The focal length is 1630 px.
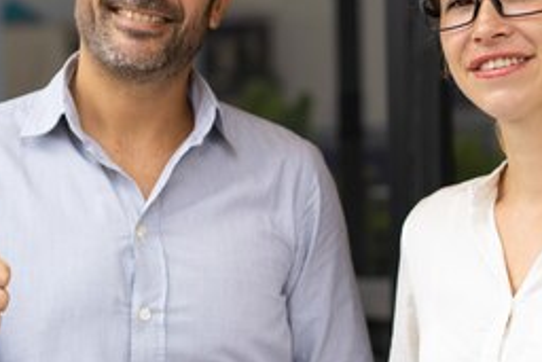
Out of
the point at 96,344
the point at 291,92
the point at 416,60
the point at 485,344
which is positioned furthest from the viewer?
the point at 291,92

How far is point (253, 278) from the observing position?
222 cm

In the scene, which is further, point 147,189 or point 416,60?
point 416,60

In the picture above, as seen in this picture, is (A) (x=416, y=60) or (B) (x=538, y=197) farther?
(A) (x=416, y=60)

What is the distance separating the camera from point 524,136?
71.3 inches

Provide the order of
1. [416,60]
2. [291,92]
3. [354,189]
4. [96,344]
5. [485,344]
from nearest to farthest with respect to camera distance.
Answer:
[485,344], [96,344], [416,60], [354,189], [291,92]

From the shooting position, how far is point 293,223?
228 centimetres

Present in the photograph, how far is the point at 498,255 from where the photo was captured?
1.83m

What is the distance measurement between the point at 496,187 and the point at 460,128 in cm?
151

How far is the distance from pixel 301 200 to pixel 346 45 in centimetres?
520

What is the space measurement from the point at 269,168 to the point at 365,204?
282cm

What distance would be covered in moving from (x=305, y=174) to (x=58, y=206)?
0.36 m

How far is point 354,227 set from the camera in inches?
195

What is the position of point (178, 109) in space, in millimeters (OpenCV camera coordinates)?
(-127, -99, 2276)

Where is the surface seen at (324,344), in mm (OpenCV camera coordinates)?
(76, 231, 2299)

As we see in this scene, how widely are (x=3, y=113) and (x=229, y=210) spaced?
0.34m

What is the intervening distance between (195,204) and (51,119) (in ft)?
0.73

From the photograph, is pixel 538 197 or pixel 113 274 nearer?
pixel 538 197

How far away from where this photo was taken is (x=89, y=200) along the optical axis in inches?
86.1

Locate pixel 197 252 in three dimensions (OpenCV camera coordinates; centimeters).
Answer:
(-10, 10, 220)

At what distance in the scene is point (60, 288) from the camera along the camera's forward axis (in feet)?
7.05

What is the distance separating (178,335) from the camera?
7.09ft

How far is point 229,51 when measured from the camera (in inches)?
312
